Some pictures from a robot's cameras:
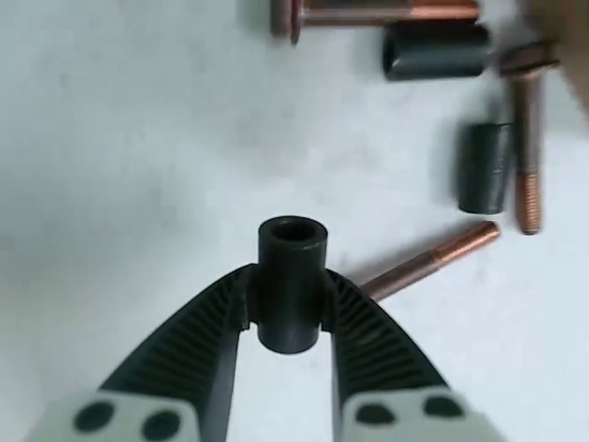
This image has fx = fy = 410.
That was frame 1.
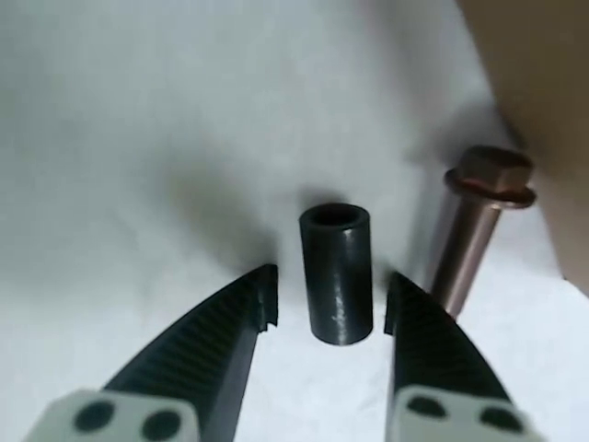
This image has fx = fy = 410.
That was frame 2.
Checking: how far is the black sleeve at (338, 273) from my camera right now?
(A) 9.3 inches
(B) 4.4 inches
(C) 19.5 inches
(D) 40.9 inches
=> B
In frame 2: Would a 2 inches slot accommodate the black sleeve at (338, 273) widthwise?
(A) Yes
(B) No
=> A
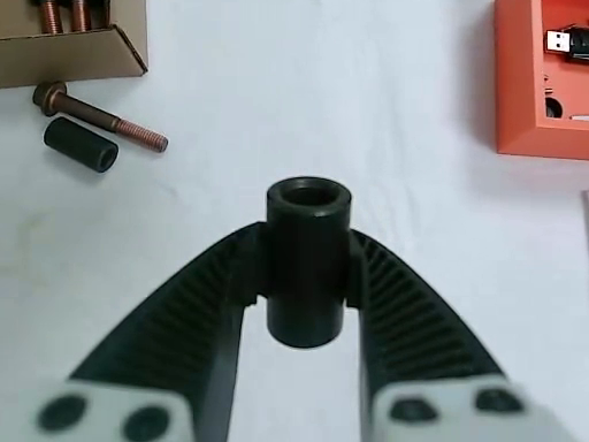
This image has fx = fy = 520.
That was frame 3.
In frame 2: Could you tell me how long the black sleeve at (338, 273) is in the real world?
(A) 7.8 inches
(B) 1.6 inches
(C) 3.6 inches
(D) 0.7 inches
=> B
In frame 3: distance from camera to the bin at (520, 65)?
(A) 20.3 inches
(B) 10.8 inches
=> B
